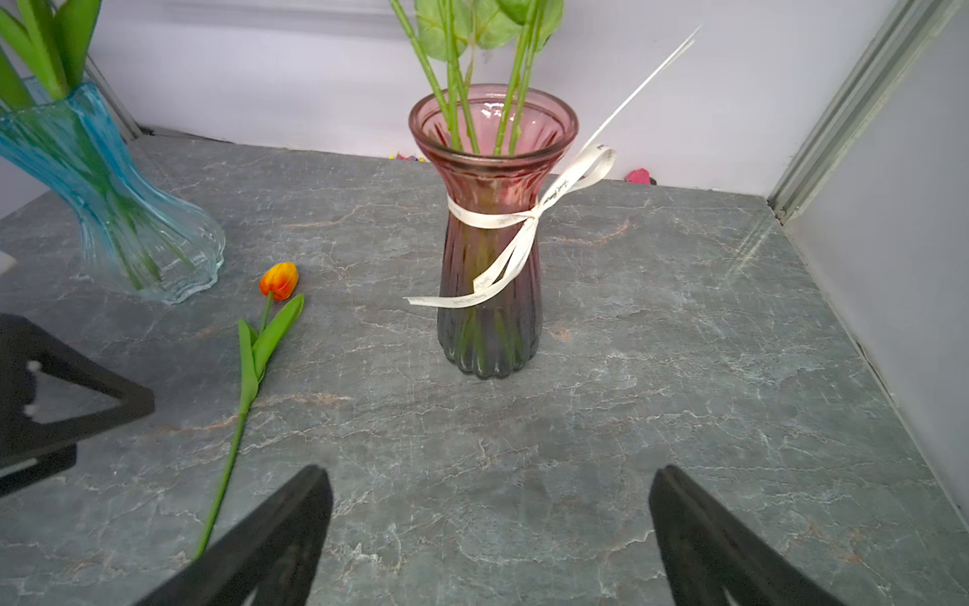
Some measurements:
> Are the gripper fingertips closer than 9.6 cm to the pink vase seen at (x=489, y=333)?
No
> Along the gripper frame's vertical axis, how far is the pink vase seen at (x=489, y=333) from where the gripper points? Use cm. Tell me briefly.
The gripper should go 6.7 cm down.
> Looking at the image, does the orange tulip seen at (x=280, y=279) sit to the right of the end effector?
No
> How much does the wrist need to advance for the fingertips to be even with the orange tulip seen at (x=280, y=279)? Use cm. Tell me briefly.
Approximately 28.9 cm.
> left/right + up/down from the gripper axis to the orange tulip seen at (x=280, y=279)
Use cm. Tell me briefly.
Go 23.8 cm left and 7.0 cm down.
